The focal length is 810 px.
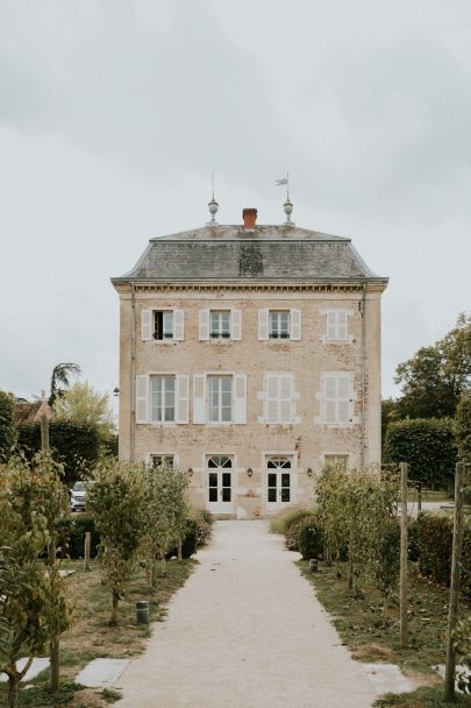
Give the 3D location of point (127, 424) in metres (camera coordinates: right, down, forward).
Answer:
(-3.99, 2.60, 30.09)

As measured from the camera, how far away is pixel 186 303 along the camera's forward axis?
3059cm

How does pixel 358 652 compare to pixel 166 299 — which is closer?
pixel 358 652

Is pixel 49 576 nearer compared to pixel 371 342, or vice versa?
pixel 49 576

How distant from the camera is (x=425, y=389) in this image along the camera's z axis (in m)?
47.4

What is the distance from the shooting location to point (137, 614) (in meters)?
10.5

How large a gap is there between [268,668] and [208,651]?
1.01 m

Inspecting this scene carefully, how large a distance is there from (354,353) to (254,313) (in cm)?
401

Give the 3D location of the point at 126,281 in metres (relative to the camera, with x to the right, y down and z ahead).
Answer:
(-4.08, -2.72, 30.45)

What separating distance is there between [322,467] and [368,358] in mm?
11615

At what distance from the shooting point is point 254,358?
30391 mm

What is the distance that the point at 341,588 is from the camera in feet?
44.4

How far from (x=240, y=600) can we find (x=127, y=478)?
3.09m

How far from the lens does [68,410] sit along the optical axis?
2175 inches

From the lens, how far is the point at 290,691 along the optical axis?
728 centimetres

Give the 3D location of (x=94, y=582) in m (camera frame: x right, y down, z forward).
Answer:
(-2.40, 3.90, 13.92)

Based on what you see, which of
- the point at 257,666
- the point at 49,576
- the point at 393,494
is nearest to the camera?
the point at 49,576

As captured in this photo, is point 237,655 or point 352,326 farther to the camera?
point 352,326

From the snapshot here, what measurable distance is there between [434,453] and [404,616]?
68.6 ft

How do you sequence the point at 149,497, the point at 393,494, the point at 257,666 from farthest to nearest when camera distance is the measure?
the point at 149,497
the point at 393,494
the point at 257,666

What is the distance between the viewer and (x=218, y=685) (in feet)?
24.4

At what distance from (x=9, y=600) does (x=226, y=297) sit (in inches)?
984

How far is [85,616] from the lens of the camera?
1070 cm
